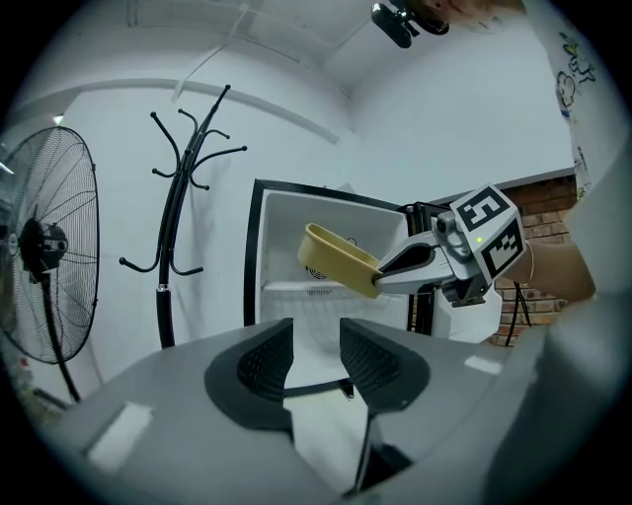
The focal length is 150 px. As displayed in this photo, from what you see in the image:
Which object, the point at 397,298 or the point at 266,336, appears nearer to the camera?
the point at 266,336

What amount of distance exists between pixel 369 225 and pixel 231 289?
61.4cm

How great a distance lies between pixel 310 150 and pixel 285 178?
1.051ft

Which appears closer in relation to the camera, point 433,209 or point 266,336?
point 266,336

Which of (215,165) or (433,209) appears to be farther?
(215,165)

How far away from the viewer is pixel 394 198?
83.8 cm

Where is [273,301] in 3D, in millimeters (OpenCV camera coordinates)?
(-141, 167, 446)

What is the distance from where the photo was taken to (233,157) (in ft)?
2.187

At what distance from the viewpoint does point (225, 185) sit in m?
0.639

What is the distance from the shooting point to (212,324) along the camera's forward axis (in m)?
0.529

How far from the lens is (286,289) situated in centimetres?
30.1

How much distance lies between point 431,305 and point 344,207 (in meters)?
0.321

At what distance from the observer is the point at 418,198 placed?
714mm

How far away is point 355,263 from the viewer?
0.197 meters

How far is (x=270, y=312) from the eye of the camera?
0.438 meters

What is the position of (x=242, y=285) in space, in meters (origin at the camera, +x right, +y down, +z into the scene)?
(-0.333, 0.164, 0.610)

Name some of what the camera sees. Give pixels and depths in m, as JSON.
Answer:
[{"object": "container", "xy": [337, 258], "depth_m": 0.198}]

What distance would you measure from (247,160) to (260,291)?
769 millimetres
